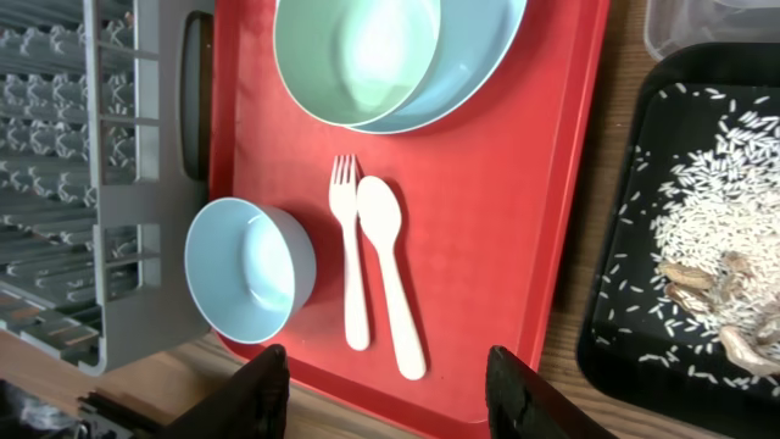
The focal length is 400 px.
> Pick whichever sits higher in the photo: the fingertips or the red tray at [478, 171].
The red tray at [478, 171].
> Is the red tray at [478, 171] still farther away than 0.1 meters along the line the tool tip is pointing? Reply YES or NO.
YES.
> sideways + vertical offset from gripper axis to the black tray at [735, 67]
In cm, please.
Right: 17.4 centimeters; up: 5.9 centimeters.
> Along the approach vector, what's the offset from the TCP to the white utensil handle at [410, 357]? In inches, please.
About 6.3 inches.
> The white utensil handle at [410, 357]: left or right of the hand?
Right.
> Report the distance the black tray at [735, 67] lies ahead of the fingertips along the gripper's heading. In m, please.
About 0.139 meters.
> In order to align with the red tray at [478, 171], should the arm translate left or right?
Right.
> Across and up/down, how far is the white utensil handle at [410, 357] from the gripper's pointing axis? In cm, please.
Right: 1.7 centimeters; down: 15.1 centimeters.
